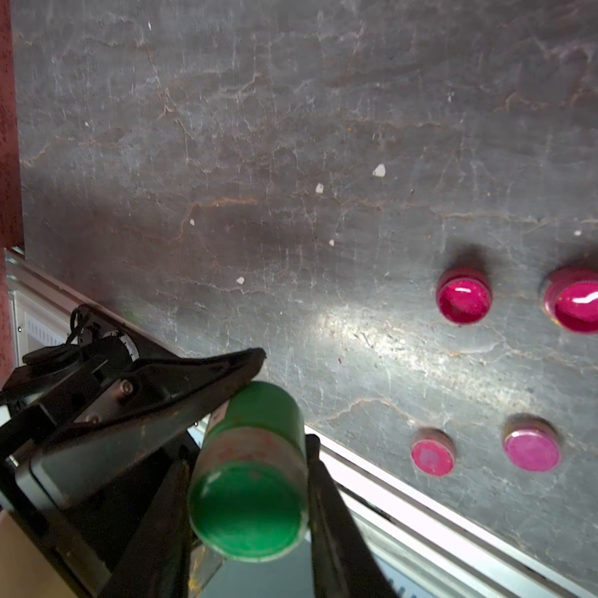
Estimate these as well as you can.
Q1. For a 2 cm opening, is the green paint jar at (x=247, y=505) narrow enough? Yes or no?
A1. No

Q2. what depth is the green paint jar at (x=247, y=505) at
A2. 84 mm

